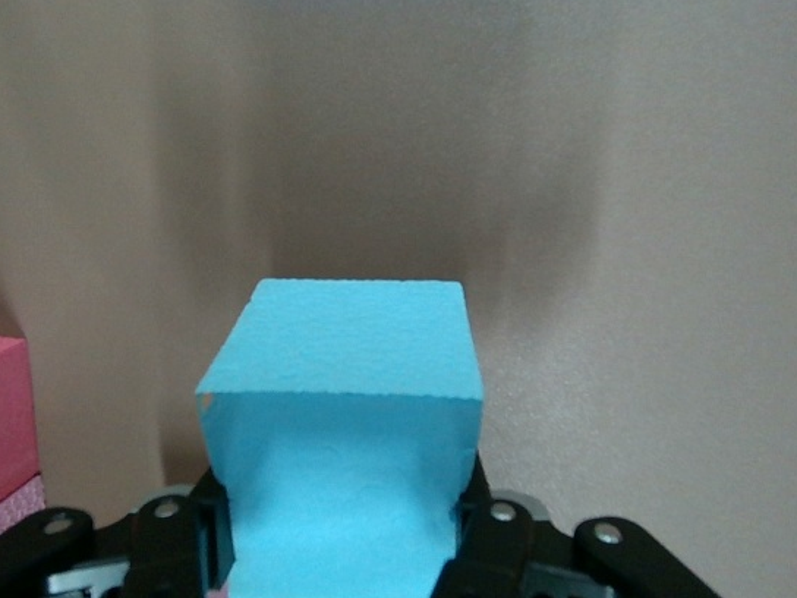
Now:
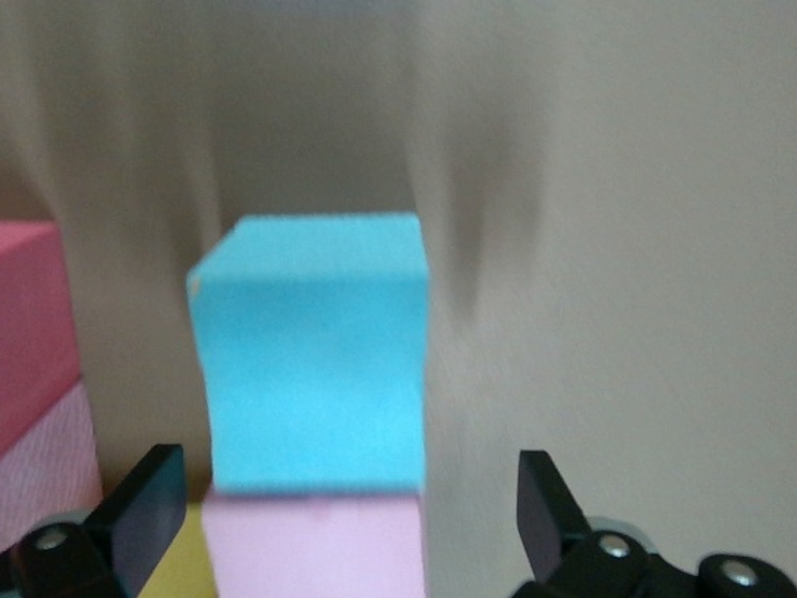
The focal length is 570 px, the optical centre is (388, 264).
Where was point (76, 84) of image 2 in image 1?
[45, 228]
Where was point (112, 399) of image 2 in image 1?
[63, 495]
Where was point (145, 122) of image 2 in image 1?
[97, 261]
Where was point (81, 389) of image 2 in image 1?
[36, 484]
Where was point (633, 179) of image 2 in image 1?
[530, 337]
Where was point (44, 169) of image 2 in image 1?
[17, 295]
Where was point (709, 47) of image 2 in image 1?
[597, 219]
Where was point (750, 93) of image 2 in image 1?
[642, 262]
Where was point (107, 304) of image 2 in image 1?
[63, 411]
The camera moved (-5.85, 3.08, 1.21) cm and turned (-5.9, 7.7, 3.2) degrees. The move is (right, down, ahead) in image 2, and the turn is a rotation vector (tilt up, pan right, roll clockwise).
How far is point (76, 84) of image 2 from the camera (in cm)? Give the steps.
In image 1: (45, 228)
Lens distortion: small
Without the rotation = (45, 228) rotated by (5.9, -7.7, -3.2) degrees = (-77, 186)
Disparity in x = -77 - 76 = -153 px
Pixels from centre = -77 - 388 = -465 px
Depth = (focal length * move right - pixels from centre * move ahead) / disparity = (570 * (-5.85) - (-465) * 1.21) / (-153) = (-3334.5 - (-562.65)) / (-153) = -2771.85 / (-153) = 18.1 cm
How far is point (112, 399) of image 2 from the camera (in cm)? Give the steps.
In image 1: (63, 495)
Lens distortion: small
Without the rotation = (63, 495) rotated by (5.9, -7.7, -3.2) degrees = (-19, 467)
Disparity in x = -19 - 112 = -131 px
Pixels from centre = -19 - 388 = -407 px
Depth = (focal length * move right - pixels from centre * move ahead) / disparity = (570 * (-5.85) - (-407) * 1.21) / (-131) = (-3334.5 - (-492.47)) / (-131) = -2842.03 / (-131) = 21.7 cm
